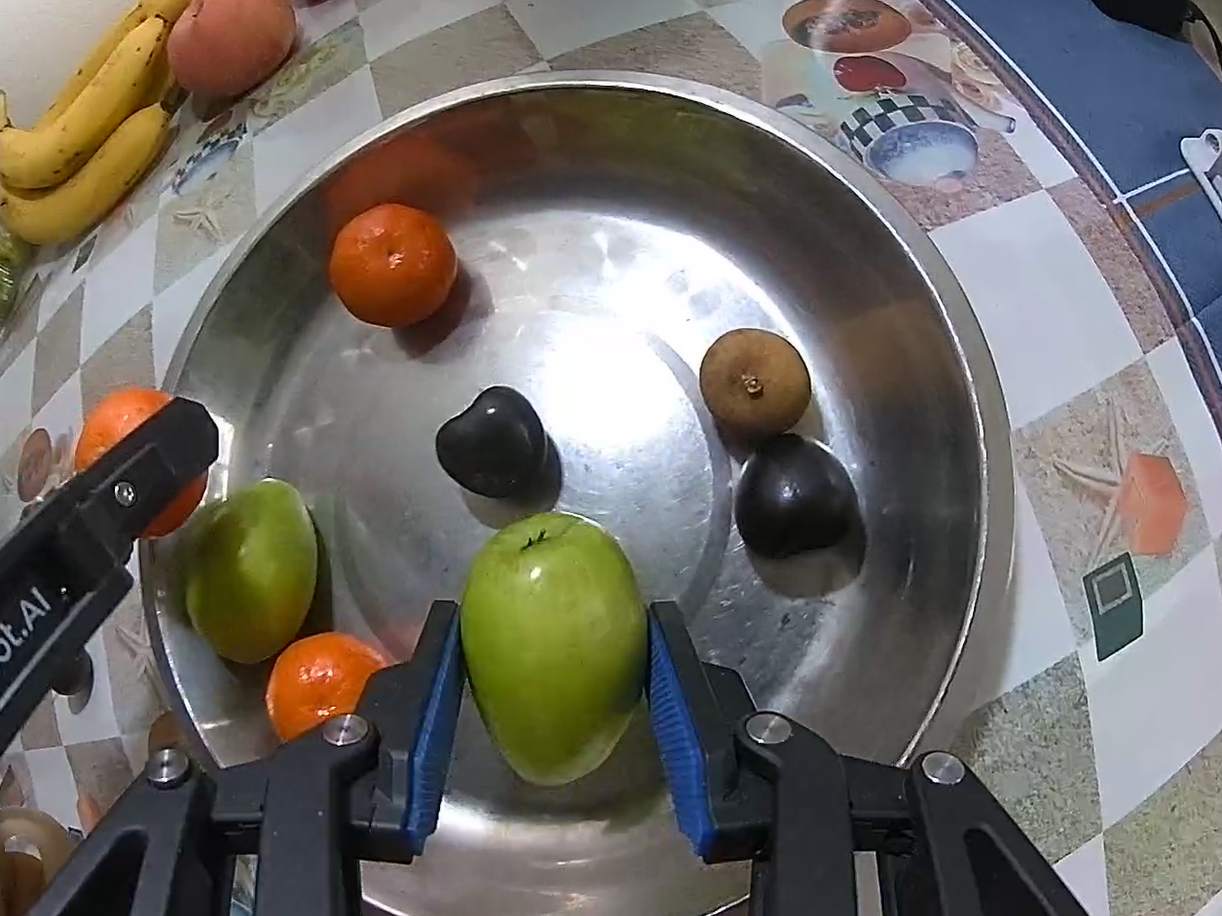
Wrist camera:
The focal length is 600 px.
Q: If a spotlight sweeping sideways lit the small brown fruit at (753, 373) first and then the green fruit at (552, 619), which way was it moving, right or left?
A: Left.
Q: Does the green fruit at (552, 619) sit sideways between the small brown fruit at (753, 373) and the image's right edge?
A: No.
